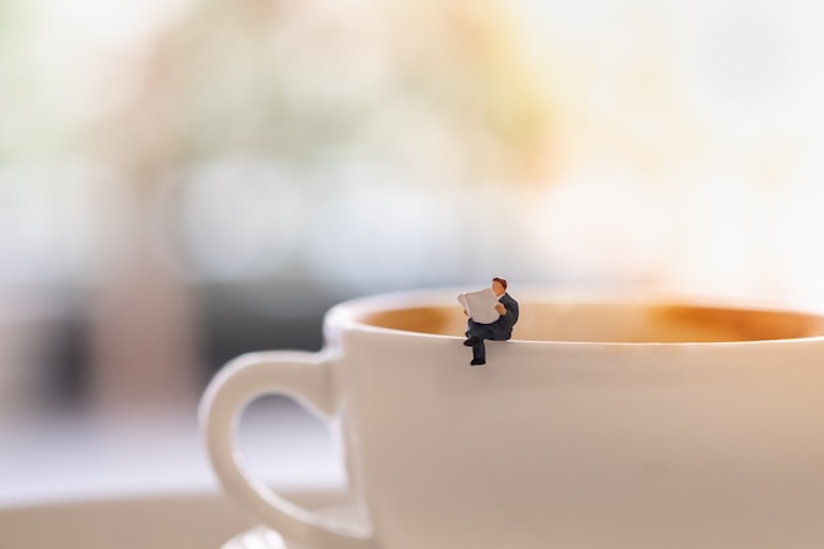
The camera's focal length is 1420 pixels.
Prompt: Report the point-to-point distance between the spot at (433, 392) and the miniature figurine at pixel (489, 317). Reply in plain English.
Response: The 3D distance between the spot at (433, 392) and the miniature figurine at pixel (489, 317) comes to 0.6 inches.

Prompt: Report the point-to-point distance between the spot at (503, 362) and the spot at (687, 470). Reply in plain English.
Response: The 3D distance between the spot at (503, 362) and the spot at (687, 470) comes to 1.3 inches.

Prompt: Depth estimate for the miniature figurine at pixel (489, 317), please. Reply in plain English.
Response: The scene depth at the miniature figurine at pixel (489, 317) is 9.2 inches.

